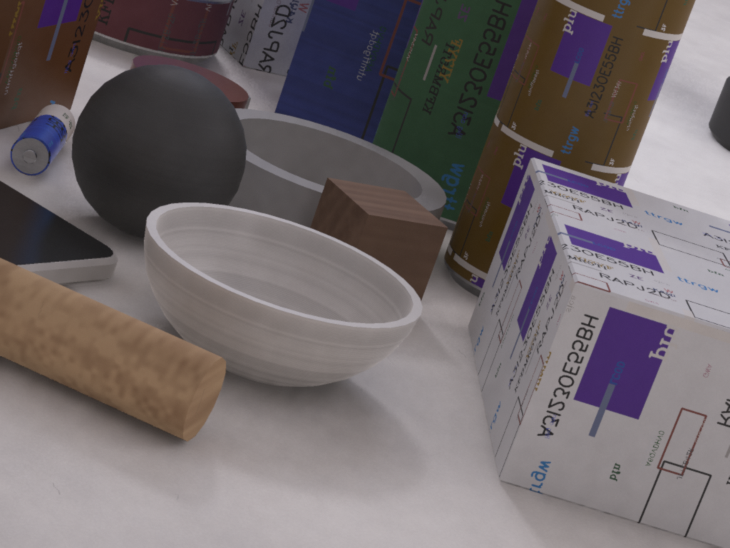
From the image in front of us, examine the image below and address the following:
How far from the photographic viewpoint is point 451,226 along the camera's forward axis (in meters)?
0.903

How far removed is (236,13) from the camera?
105.9 centimetres

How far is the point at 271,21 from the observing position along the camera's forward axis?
1.040m

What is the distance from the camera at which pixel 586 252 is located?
2.244ft

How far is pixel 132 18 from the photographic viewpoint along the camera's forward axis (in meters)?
0.991

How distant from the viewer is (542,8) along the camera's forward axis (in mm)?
812

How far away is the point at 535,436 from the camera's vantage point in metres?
0.666

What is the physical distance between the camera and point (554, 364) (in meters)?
0.659

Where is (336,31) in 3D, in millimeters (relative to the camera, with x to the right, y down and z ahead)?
(-12, -104, 970)

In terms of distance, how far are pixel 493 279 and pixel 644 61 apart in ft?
0.322

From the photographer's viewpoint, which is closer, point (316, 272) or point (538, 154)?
point (316, 272)

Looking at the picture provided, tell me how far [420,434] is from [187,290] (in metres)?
0.086

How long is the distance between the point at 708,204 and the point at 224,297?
497 mm

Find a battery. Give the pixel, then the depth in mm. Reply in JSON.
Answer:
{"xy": [42, 140], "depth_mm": 787}

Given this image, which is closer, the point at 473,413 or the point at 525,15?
the point at 473,413

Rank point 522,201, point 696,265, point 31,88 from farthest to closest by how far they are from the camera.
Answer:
point 31,88 → point 522,201 → point 696,265

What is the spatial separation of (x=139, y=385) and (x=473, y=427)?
0.136 meters

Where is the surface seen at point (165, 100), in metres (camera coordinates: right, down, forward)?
(-0.065, -0.057, 0.740)
